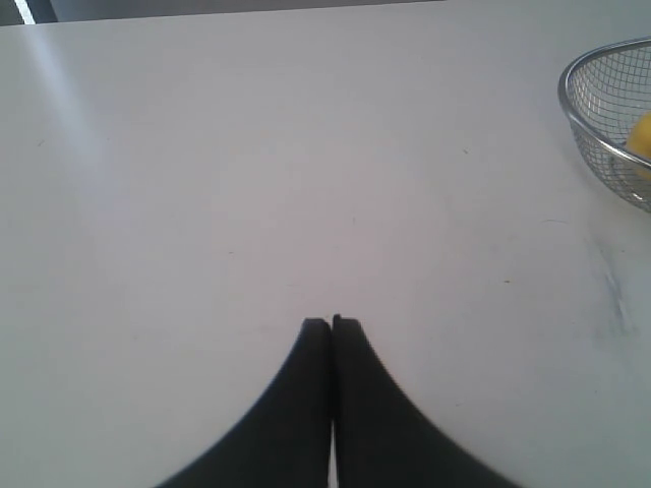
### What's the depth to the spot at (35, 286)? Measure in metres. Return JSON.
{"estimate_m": 0.312}

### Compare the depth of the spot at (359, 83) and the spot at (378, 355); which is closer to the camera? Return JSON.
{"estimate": "spot at (378, 355)"}

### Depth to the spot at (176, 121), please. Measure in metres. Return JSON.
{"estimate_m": 0.460}

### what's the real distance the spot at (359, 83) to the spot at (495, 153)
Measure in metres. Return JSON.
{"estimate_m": 0.167}

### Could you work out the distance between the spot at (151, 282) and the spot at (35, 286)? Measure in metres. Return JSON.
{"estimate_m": 0.071}

